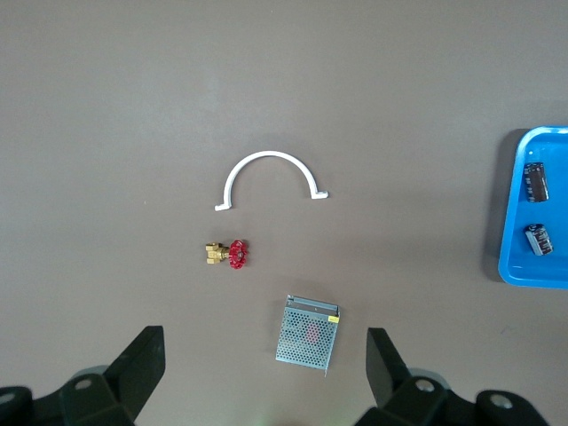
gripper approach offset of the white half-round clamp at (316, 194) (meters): 0.43
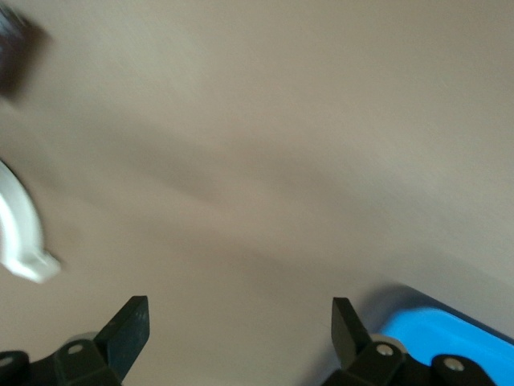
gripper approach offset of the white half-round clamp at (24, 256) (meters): 0.08
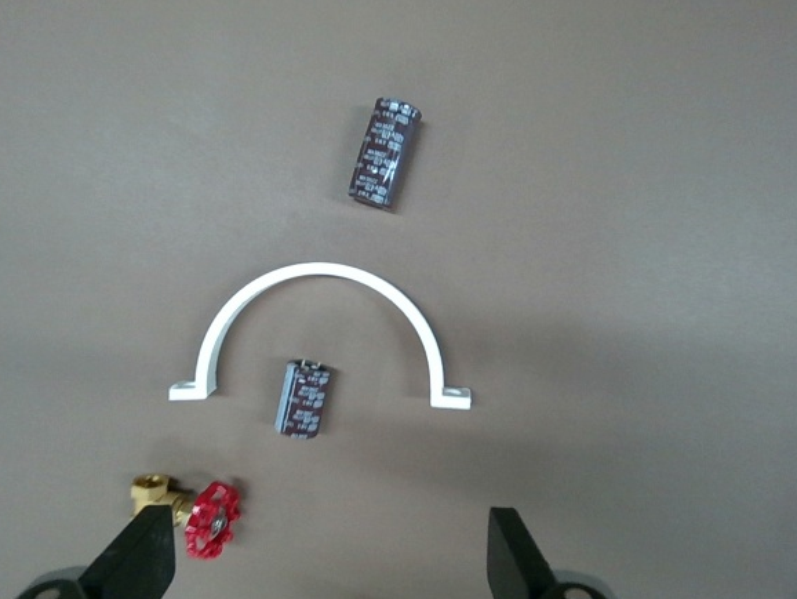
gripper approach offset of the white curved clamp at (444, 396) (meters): 0.18
